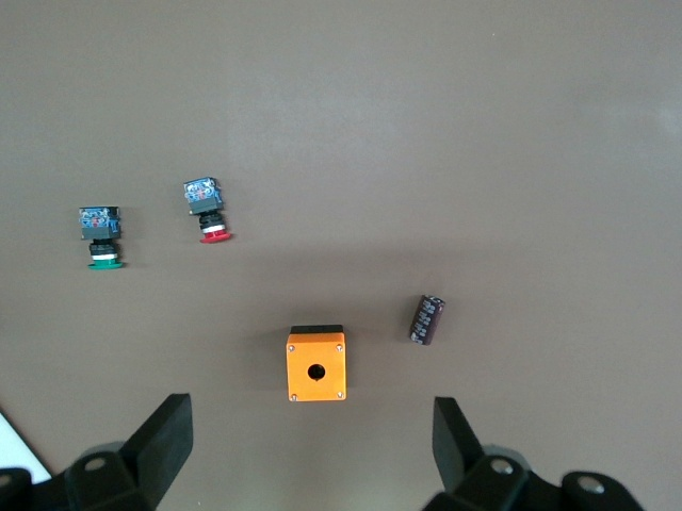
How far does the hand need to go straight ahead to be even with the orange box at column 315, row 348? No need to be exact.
13 inches from the fingertips.
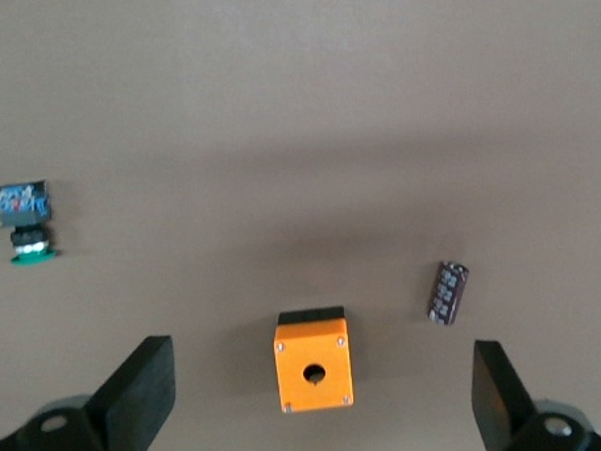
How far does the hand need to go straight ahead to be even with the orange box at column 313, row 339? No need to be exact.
12 inches from the fingertips.
